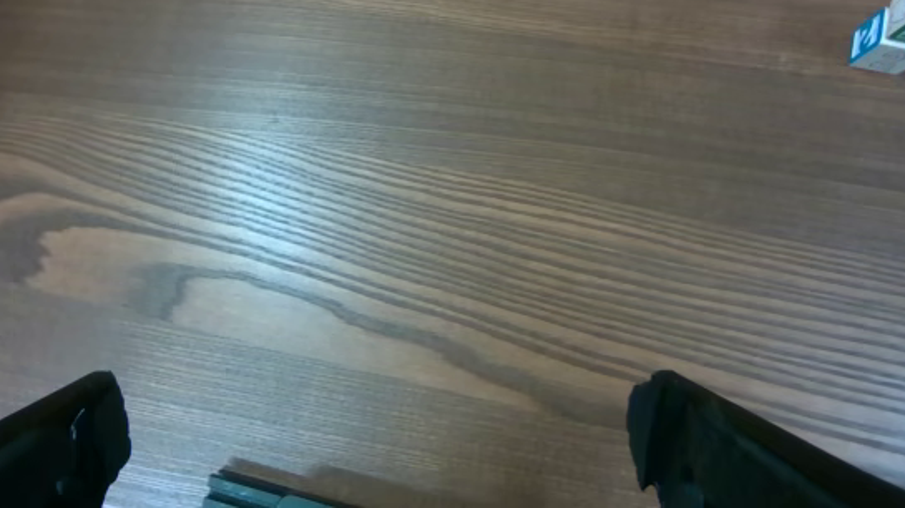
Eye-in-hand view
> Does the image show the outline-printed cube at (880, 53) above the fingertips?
yes
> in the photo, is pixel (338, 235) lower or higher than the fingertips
higher
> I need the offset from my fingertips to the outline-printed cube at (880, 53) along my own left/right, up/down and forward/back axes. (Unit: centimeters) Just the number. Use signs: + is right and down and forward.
[32.9, -0.9, 29.6]
